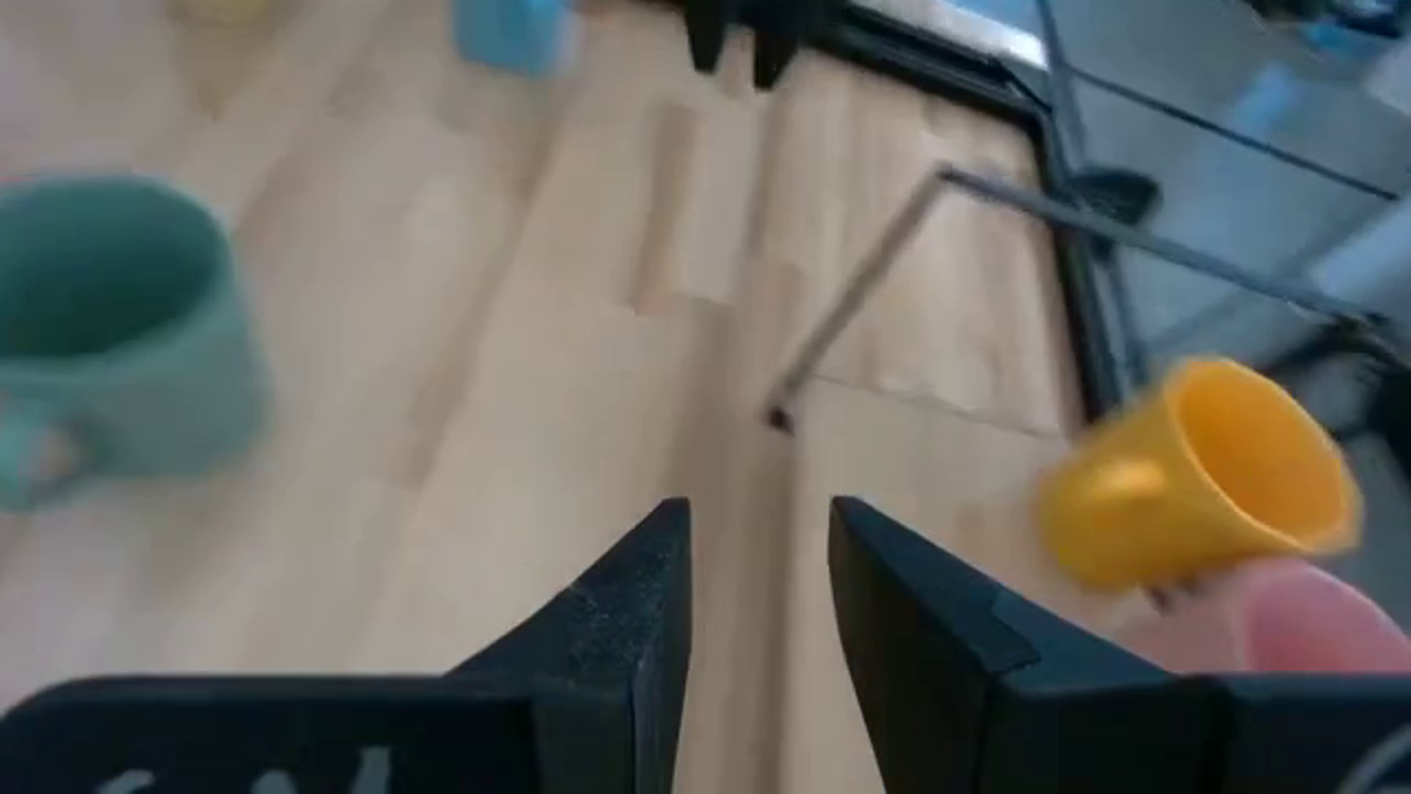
1. If a robot sorting these two by position mixed up its rule and ordered them left-to-right instead of right-to-left, which comes first, the handle at (31, 426) or the orange ceramic mug at (1202, 484)?
the handle
2. If the image were cropped to keep only x >= width / 2, would the orange ceramic mug at (1202, 484) be cut out?
no
